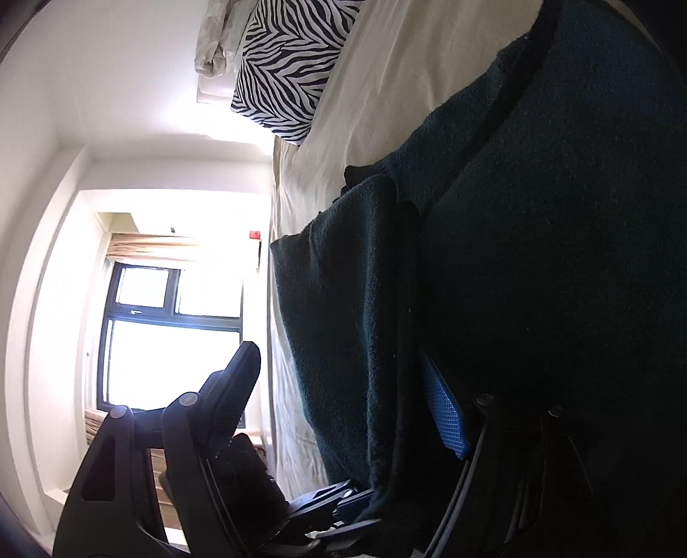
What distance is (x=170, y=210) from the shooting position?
6.997 feet

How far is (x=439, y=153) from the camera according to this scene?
12.1 cm

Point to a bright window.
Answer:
[171, 335]

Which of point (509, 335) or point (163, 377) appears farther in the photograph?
point (163, 377)

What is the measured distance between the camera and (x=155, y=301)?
2459 millimetres

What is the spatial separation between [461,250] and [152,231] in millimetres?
3128

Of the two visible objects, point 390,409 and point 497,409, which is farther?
point 390,409

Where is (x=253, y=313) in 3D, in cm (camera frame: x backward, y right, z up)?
(-253.9, -80.9, -33.4)

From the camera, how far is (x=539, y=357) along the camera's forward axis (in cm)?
7.1

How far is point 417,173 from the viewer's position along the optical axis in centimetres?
13.9

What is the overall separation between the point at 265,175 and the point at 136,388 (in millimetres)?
2526

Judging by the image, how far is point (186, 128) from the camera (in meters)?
1.703

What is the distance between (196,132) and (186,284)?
5.340 ft

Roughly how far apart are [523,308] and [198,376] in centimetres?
290.2

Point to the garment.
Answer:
[557, 279]

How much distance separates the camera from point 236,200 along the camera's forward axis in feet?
7.013

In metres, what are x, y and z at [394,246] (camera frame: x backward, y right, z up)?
(-0.129, 0.029, 0.016)

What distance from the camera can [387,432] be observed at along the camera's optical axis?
0.361 ft

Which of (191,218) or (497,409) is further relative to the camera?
(191,218)
